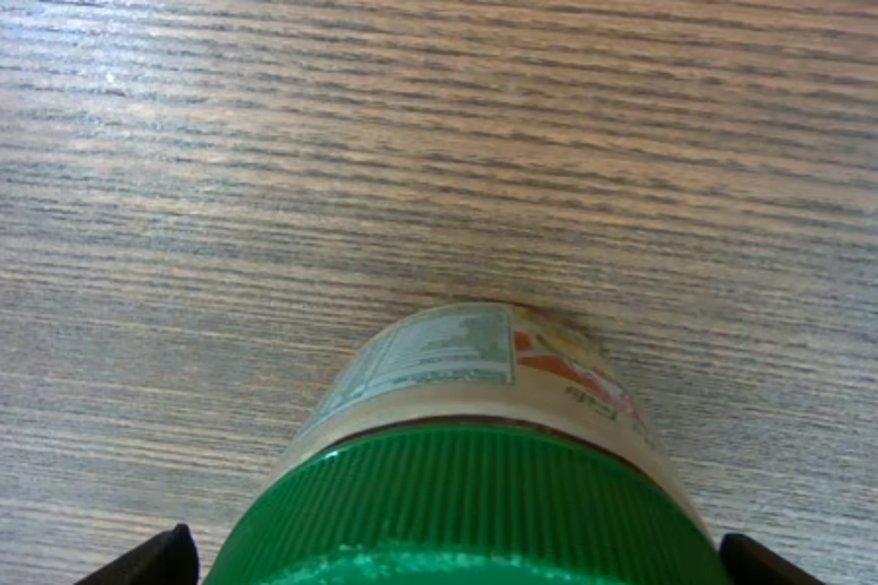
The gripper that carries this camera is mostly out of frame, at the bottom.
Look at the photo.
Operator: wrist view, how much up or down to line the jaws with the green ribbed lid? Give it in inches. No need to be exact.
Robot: up: 1 inch
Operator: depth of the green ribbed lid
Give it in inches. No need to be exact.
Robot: 2 inches
